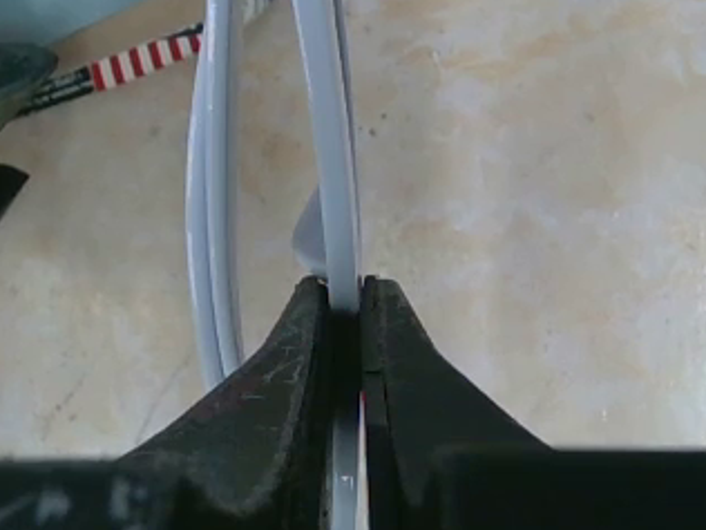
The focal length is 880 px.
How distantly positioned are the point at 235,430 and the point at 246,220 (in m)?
0.29

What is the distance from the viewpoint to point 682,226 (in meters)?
0.33

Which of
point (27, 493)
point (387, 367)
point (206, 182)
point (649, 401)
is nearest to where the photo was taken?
point (27, 493)

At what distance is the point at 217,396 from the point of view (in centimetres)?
9.5

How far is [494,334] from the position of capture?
1.143ft

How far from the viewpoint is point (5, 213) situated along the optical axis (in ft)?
1.16

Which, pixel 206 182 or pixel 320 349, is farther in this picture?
pixel 206 182

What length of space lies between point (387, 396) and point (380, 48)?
27.7 centimetres

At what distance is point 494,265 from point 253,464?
279mm

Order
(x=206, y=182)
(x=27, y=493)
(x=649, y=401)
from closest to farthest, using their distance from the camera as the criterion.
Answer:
1. (x=27, y=493)
2. (x=206, y=182)
3. (x=649, y=401)

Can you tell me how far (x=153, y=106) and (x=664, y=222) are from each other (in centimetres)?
21.6

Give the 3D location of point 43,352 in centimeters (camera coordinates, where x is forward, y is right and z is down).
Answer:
(39.4, -13.6, 3.7)

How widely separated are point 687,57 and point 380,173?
0.418 feet

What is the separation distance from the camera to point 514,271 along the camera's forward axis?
34.5 centimetres

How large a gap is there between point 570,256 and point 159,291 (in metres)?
0.17

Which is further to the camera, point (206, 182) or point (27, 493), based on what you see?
point (206, 182)

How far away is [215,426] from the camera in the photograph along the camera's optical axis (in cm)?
8.6

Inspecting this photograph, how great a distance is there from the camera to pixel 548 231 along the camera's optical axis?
341mm

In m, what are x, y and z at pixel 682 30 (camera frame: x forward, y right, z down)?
(0.324, 0.127, -0.090)

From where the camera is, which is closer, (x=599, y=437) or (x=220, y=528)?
(x=220, y=528)

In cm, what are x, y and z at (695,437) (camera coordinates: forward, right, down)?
(33.3, 13.0, 6.4)

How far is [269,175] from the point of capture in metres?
0.36

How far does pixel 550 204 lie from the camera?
0.34 m
